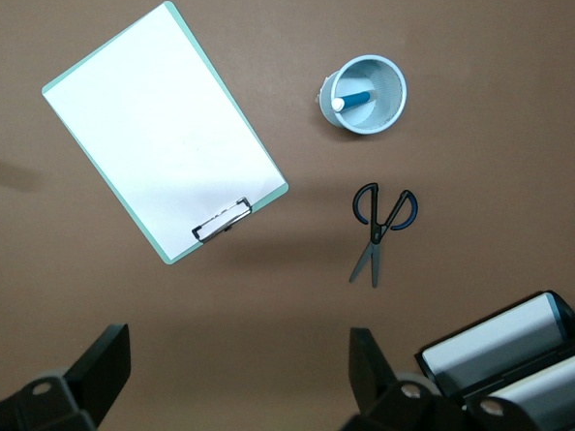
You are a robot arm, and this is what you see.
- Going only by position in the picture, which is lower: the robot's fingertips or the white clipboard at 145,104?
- the robot's fingertips
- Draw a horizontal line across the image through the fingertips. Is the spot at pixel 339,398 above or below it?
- below
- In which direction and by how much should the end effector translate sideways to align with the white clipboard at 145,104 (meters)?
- left: 0.16 meters
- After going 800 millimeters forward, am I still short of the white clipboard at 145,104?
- no
